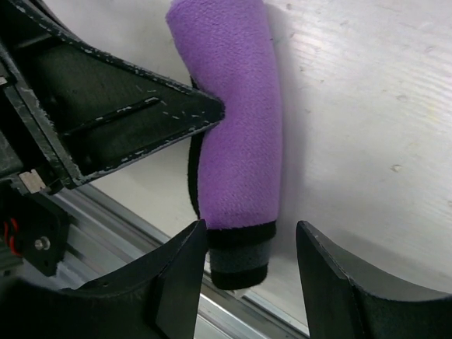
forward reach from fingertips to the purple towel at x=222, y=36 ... 7.1 cm.
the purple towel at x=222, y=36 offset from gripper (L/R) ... Left by 1.4 cm.
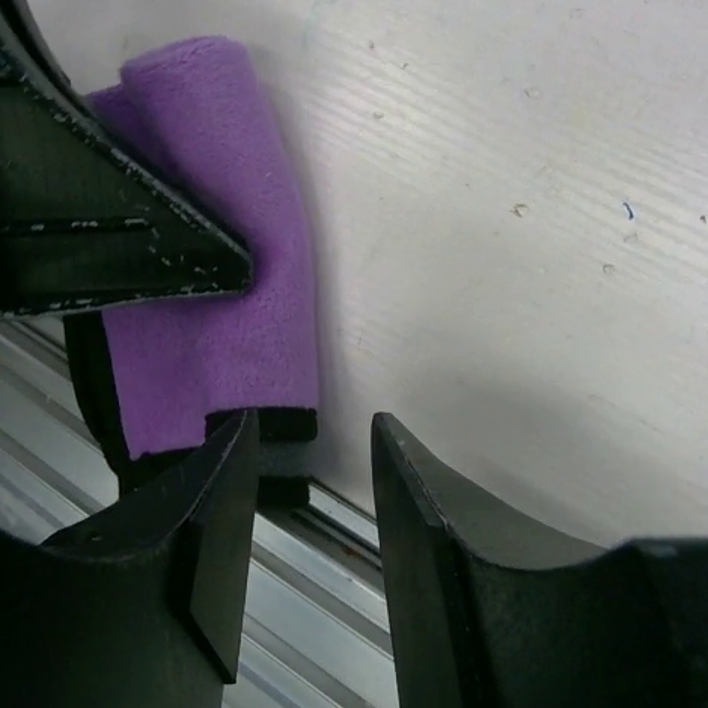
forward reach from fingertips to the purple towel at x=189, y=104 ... 8.9 cm.
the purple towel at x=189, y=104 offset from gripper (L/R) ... Left by 3.8 cm.
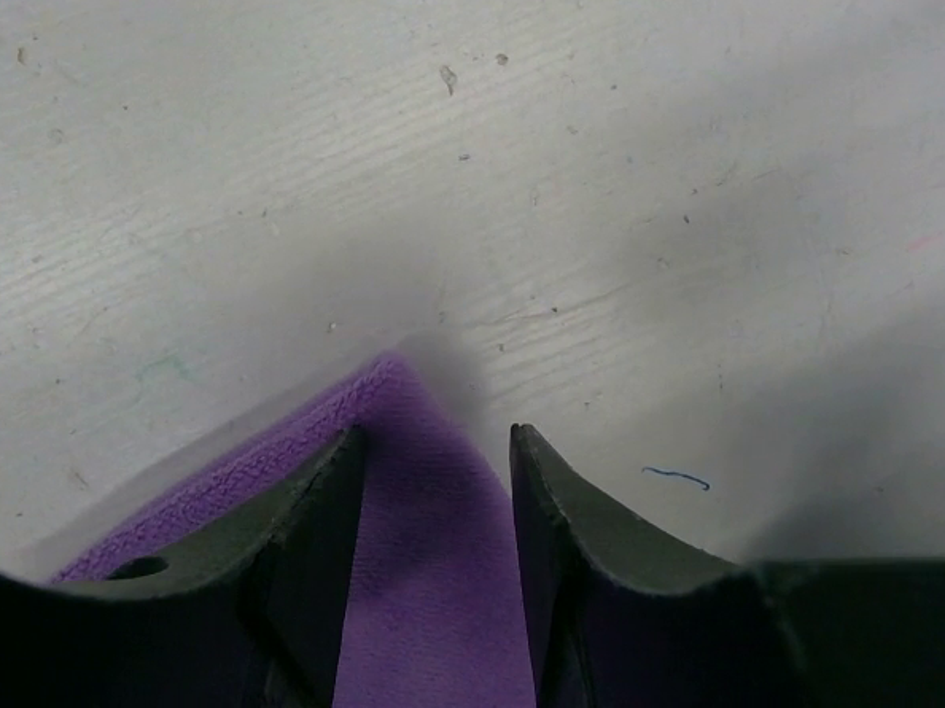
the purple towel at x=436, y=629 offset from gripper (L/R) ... Left by 0.3 cm.
